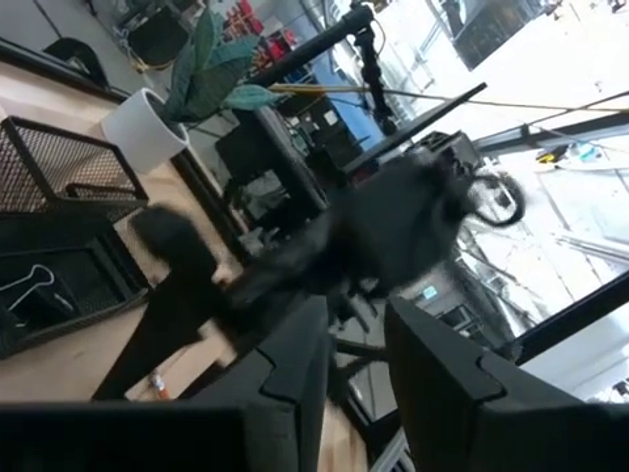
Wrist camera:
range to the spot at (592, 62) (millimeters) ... 3085
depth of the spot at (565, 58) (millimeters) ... 3280
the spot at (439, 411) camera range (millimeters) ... 68
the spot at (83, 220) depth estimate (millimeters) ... 299
